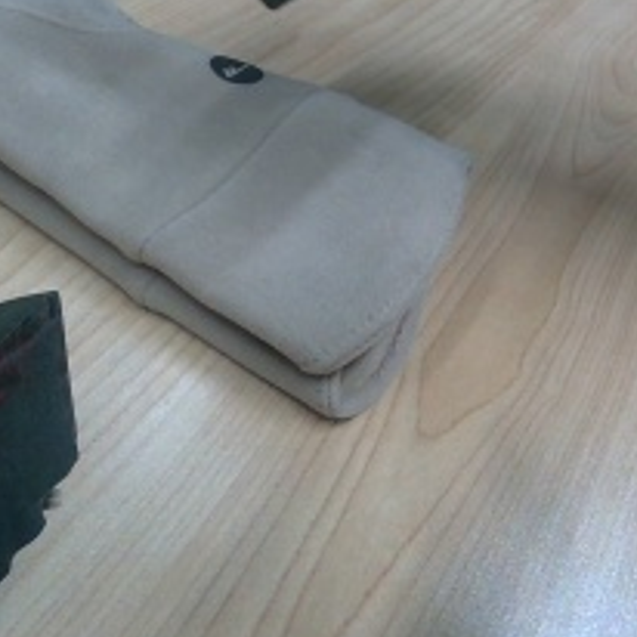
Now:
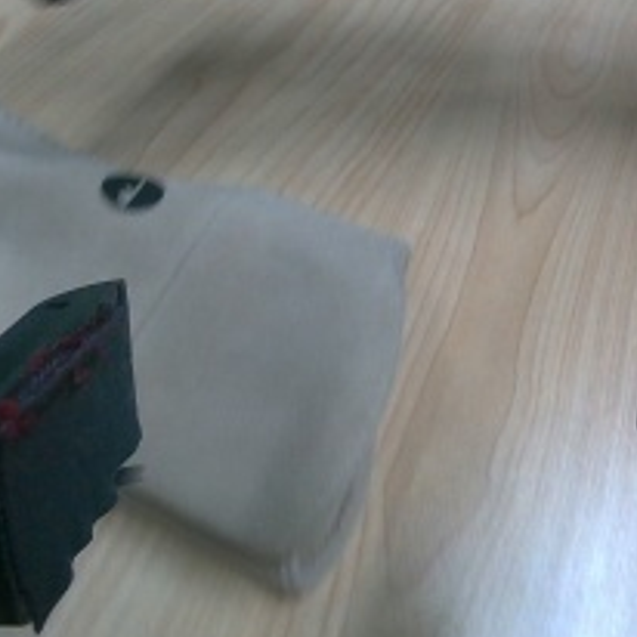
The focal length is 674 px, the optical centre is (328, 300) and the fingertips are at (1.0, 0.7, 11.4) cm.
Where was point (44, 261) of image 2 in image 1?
[152, 114]
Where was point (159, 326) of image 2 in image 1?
[244, 178]
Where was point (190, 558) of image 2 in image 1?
[239, 380]
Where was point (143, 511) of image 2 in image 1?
[202, 331]
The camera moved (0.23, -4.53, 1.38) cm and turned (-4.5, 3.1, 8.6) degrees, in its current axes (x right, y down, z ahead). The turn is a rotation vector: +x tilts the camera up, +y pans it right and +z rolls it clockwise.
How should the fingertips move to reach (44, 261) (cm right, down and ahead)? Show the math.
Match in image 1: (152, 114)
Lens distortion: small
Corrected for the turn = (152, 114) rotated by (4.5, -3.1, -8.6) degrees = (77, 85)
Shift in y = 85 − 261 = -176 px
Pixels from centre = 85 − 300 = -215 px
Depth = (focal length × move down − pixels from centre × move ahead) / shift = (674 × (-4.53) − (-215) × 1.38) / (-176) = (-3053.22 − (-296.7)) / (-176) = -2756.52 / (-176) = 15.7 cm
Right of the camera = (x − centre x) × depth / focal length = (44 − 328) × 15.7 / 674 = -6.6 cm
Down from the camera = (y − centre y) × depth / focal length = (261 − 300) × 15.7 / 674 = -0.9 cm
Offset = (right, down, depth) − fingertips = (-6.6, -0.9, 15.7) − (1.0, 0.7, 11.4) = (-7.6, -1.6, 4.3) cm
Between the fingers? no
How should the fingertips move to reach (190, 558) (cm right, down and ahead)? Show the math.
Match in image 1: (239, 380)
Lens distortion: small
Corrected for the turn = (239, 380) rotated by (4.5, -3.1, -8.6) degrees = (212, 342)
Shift in y = 342 − 558 = -216 px
Pixels from centre = 342 − 300 = 42 px
Depth = (focal length × move down − pixels from centre × move ahead) / shift = (674 × (-4.53) − 42 × 1.38) / (-216) = (-3053.22 − 57.96) / (-216) = -3111.18 / (-216) = 14.4 cm
Right of the camera = (x − centre x) × depth / focal length = (190 − 328) × 14.4 / 674 = -2.9 cm
Down from the camera = (y − centre y) × depth / focal length = (558 − 300) × 14.4 / 674 = 5.5 cm
Offset = (right, down, depth) − fingertips = (-2.9, 5.5, 14.4) − (1.0, 0.7, 11.4) = (-3.9, 4.8, 3.0) cm
Between the fingers? no
